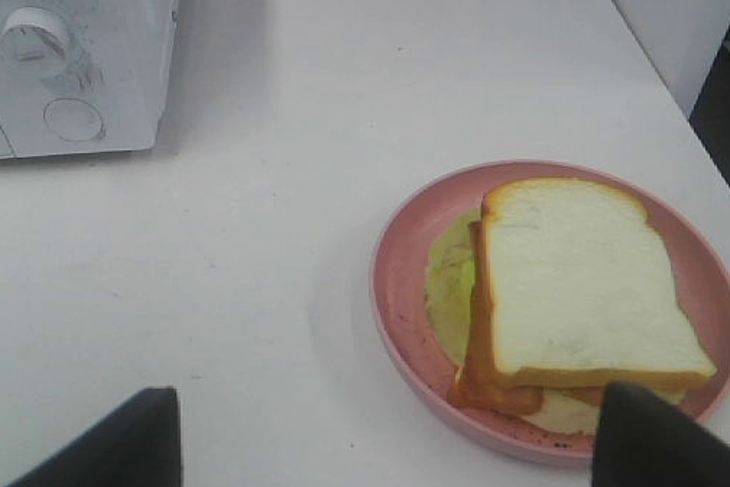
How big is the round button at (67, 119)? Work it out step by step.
Physical size ≈ 3.5 cm
Edge pixels: (45, 119), (101, 119)
Size in pixels = 101 - 45 = 56 px
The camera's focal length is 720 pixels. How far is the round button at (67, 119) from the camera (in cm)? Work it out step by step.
Distance = focal length × physical size / size in pixels = 720 × 3.5 / 56 = 45.0 cm
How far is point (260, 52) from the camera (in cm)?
61.1
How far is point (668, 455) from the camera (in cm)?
9.5
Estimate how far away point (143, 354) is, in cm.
41.4
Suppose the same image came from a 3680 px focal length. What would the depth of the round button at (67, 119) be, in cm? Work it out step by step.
Distance = focal length × physical size / size in pixels = 3680 × 3.5 / 56 = 230.0 cm
